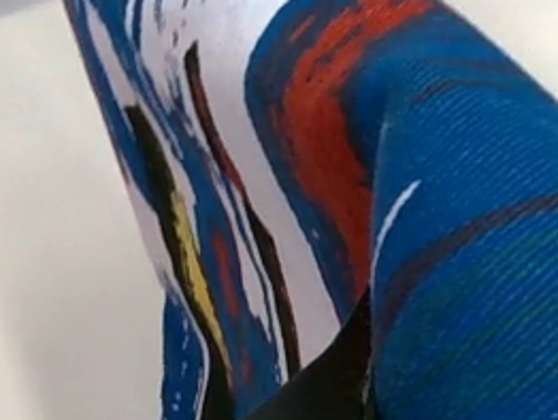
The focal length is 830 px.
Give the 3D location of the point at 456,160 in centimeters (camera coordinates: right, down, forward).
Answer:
(2.2, -0.6, 10.0)

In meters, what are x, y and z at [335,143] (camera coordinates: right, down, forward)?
(0.009, -0.011, 0.134)

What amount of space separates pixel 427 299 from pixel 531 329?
1.4cm

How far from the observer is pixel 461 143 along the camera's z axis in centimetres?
10.2

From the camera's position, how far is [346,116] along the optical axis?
5.14 inches

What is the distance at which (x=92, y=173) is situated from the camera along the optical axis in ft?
1.674

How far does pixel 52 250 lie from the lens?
47.3 centimetres

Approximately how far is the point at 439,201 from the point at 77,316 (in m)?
0.367

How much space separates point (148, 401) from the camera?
399 millimetres

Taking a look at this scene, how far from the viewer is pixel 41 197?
0.504 meters

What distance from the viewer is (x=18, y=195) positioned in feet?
1.666

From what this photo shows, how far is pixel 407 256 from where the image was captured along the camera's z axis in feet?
0.317

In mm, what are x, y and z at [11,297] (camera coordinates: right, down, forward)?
(-134, 45, 455)

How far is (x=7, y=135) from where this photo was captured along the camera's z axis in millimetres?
546

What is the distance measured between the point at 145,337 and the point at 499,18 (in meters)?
0.323
